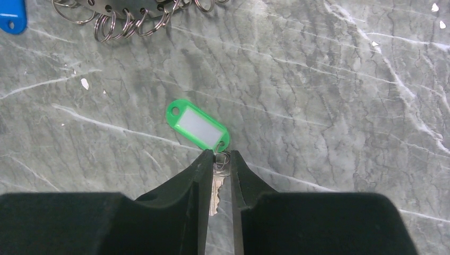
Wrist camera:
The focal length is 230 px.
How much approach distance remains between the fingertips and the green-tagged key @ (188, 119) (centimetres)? 2.4 centimetres
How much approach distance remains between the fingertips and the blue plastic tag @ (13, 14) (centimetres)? 7.6 centimetres
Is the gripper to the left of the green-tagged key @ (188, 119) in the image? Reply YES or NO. NO
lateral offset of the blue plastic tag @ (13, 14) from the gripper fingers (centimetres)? left by 14.1 centimetres
